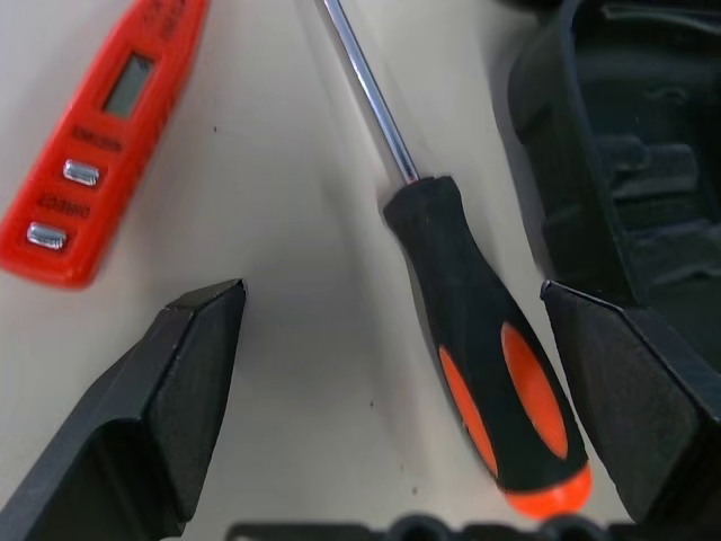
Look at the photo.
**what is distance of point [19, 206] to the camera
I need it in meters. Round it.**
0.08 meters

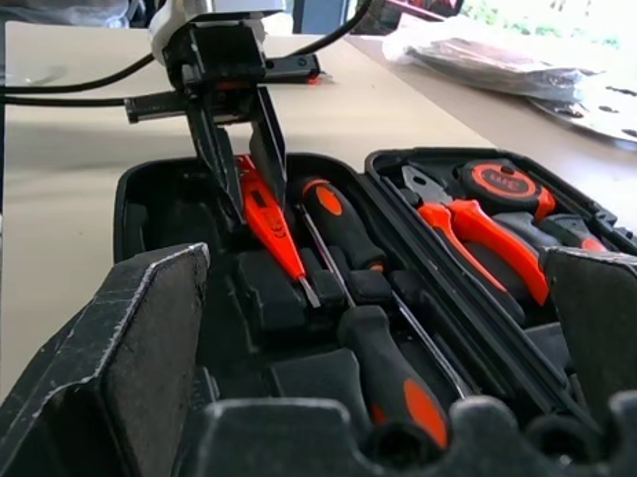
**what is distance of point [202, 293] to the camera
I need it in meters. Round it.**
0.10 meters

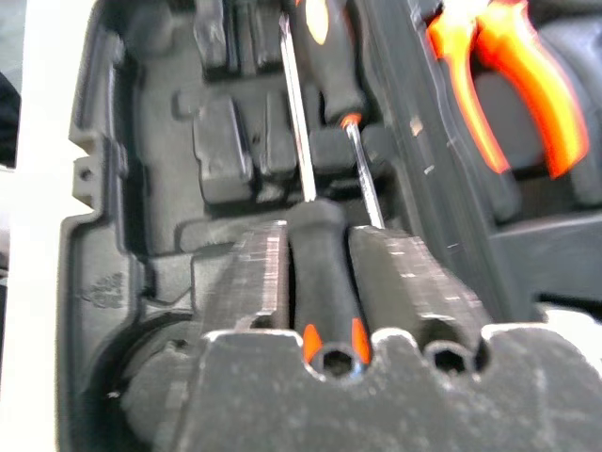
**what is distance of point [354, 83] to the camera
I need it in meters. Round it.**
0.15 meters

